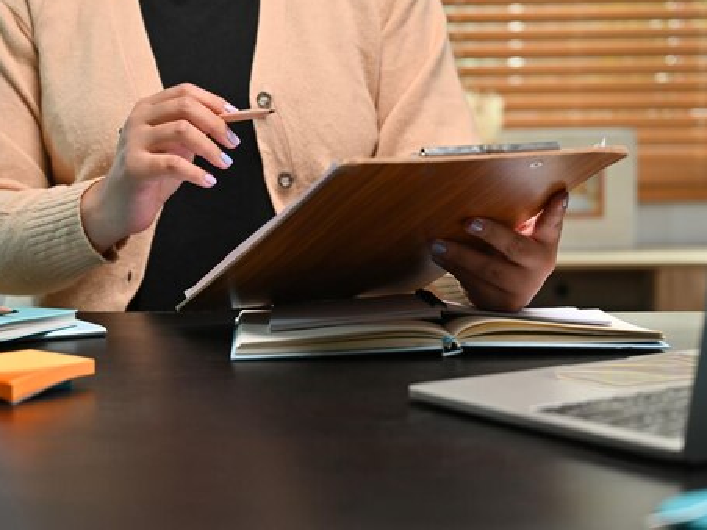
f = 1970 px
### Need to know how long the wooden clipboard is before moving on. [feet] Tell me briefly.
My estimate is 1.1 feet.

### Tell which is farther away: the clipboard clip or the laptop keyboard. Tell me briefly.
Farther: the clipboard clip

### what is distance of the wooden clipboard to the camera
[feet] Tell me briefly.
Estimated at 4.6 feet.

### Depth estimate for the blue notebook located at column 17, row 324, please. [feet] Tell me briefly.
Estimated at 4.9 feet.

